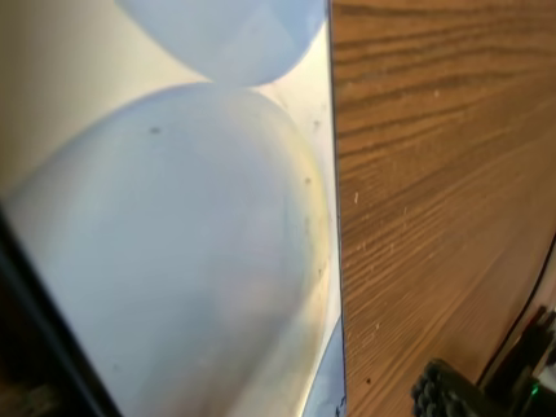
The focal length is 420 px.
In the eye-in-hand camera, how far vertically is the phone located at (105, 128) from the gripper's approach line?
5.9 cm up.
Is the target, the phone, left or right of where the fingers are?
Left.
